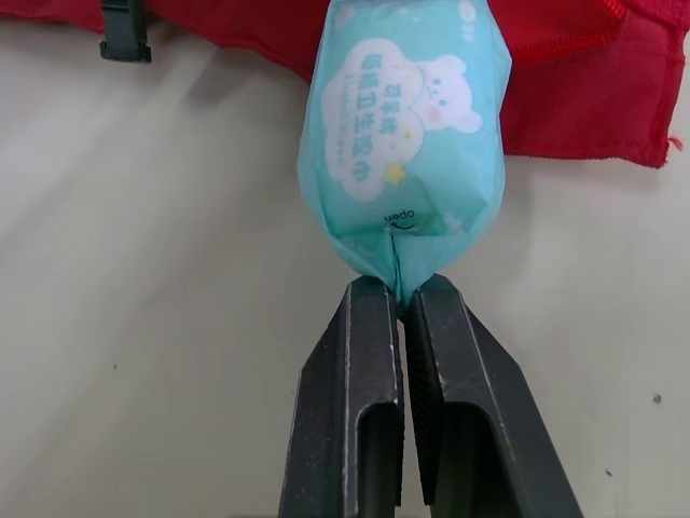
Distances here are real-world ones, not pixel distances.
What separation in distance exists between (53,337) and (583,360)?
0.141 metres

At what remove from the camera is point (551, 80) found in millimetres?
117

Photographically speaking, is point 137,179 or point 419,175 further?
point 137,179

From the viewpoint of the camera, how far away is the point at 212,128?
0.466 ft

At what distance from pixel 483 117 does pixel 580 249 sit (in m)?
0.049

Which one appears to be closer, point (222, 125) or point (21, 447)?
point (21, 447)

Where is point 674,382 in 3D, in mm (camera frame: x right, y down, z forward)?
(76, 28, 96)

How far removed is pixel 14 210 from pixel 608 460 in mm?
185

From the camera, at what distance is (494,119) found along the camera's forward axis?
0.091 m

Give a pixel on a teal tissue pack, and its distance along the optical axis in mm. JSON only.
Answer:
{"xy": [401, 128], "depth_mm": 84}

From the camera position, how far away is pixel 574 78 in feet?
0.381

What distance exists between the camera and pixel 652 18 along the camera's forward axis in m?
0.114

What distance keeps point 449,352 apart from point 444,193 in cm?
3.3

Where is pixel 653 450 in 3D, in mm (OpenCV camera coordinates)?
(68, 42, 91)

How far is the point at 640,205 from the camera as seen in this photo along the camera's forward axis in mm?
113

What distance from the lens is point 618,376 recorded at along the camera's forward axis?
9.8 centimetres

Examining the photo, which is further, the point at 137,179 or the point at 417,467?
the point at 137,179

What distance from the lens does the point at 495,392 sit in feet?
0.200
